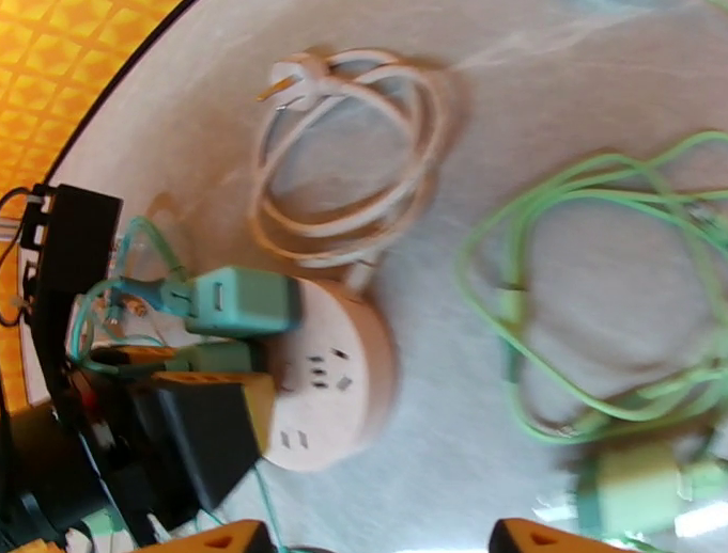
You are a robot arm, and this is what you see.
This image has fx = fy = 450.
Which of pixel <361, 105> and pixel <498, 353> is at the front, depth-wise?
Pixel <498, 353>
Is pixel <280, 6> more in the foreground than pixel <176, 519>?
No
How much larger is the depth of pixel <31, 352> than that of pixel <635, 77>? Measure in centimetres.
Around 41.2 centimeters
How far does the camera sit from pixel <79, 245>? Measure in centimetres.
Around 14.9 centimeters
